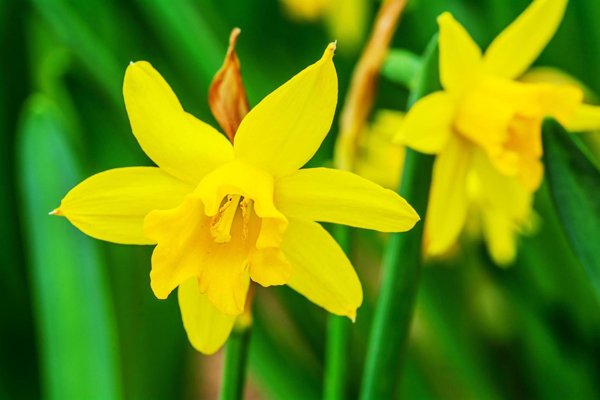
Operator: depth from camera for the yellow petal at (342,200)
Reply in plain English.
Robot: Roughly 5.6 inches.
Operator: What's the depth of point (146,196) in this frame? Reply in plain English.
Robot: It's 5.9 inches away.
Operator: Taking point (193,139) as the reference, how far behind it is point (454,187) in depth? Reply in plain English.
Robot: Point (454,187) sits 1.3 inches further back.
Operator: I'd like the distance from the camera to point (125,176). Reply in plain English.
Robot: 5.8 inches.
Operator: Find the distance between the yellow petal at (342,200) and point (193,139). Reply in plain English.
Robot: Around 1.1 inches.
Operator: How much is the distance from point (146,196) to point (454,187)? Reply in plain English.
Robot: I'd say 2.6 inches.
